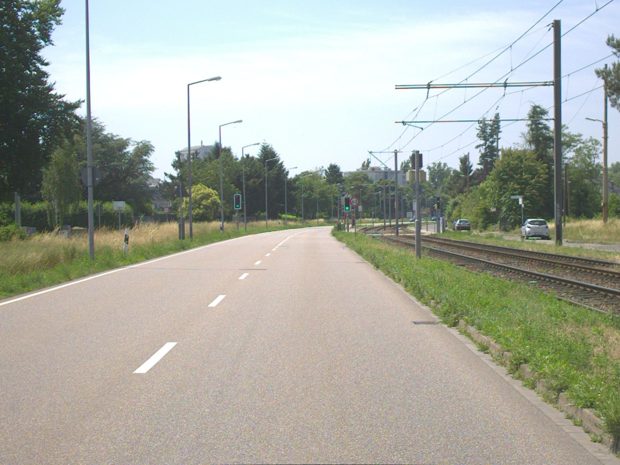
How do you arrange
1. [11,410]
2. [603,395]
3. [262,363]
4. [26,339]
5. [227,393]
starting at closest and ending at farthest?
[603,395], [11,410], [227,393], [262,363], [26,339]

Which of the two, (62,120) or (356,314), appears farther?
(62,120)

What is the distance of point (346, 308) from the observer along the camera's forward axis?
20.0m

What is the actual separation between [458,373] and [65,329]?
6.25m

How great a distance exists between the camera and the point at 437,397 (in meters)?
10.7

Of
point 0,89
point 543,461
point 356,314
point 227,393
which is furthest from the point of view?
point 0,89

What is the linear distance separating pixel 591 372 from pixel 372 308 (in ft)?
30.5

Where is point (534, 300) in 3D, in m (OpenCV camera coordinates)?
(3.10, 0.94, 18.27)

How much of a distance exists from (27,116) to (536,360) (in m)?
54.8

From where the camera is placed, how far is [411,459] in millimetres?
8072

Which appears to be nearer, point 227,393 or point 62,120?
point 227,393

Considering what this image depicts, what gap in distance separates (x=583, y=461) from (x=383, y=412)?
7.22 ft

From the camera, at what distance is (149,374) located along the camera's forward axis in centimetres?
1208

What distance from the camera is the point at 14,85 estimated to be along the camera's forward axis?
2519 inches

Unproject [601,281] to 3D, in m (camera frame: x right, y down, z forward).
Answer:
(7.00, 1.18, 31.84)

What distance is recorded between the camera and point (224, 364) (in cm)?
1293

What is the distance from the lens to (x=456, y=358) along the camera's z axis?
44.2 ft

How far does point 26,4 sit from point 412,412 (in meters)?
59.4

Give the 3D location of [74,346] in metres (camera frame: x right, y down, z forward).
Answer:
(-2.58, 1.24, 14.61)

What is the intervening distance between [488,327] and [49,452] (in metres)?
8.28

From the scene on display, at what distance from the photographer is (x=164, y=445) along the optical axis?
8.58 meters

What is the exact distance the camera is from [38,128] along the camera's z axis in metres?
65.2

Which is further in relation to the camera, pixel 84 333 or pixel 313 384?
pixel 84 333
